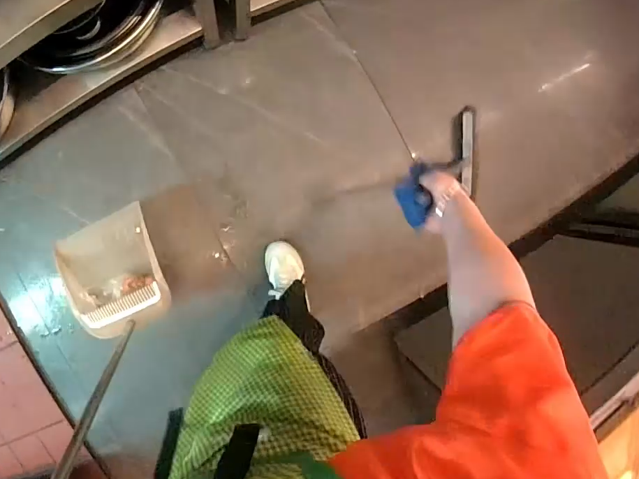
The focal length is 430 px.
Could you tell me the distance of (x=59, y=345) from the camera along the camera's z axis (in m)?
1.08

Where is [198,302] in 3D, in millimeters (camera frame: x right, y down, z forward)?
(-327, 170, 1118)

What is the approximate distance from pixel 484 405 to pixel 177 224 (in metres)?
1.01

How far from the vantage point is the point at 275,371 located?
64.0 cm

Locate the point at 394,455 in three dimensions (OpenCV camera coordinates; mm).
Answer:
(54, 130, 242)

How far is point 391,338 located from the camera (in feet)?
3.64

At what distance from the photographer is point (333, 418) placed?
1.820ft

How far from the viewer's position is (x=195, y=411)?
2.168 ft

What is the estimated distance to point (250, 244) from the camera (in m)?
1.14

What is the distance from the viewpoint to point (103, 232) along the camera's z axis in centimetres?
96.5

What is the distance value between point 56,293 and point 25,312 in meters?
0.12

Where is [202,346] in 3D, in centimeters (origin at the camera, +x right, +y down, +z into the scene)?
(-32.0, 29.5, 112.6)

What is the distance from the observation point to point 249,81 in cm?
112.7

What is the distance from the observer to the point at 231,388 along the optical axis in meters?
0.65

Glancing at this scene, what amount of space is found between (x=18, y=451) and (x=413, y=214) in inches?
56.13

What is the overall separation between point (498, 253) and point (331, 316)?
77.8 centimetres
